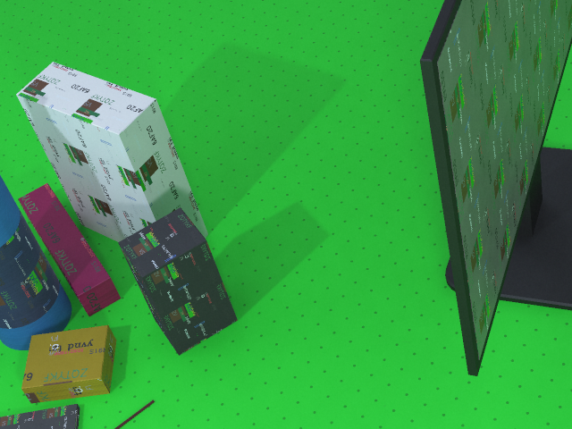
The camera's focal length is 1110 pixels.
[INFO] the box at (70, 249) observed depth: 4.1 ft.
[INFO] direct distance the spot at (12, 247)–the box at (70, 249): 0.5 ft.
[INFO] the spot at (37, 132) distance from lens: 4.0 ft.
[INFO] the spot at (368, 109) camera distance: 4.5 ft.
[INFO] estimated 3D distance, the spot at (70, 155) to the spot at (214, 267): 0.7 ft.
